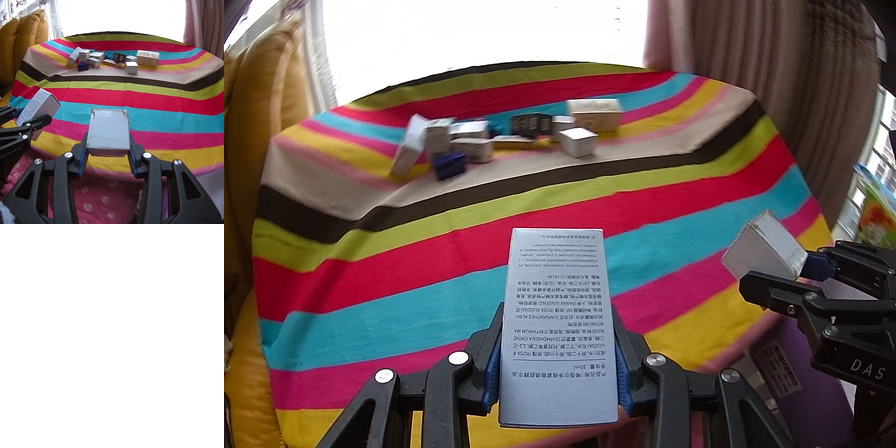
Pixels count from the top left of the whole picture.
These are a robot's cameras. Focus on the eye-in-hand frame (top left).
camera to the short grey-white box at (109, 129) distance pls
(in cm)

~10.2 centimeters.

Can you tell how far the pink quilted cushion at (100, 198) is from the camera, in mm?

~132 millimeters.

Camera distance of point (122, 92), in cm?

~30.7 centimeters.

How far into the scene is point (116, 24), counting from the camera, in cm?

~45.6 centimeters.

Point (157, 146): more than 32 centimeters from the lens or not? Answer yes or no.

No.

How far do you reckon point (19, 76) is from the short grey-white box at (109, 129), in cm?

~47.4 centimeters.

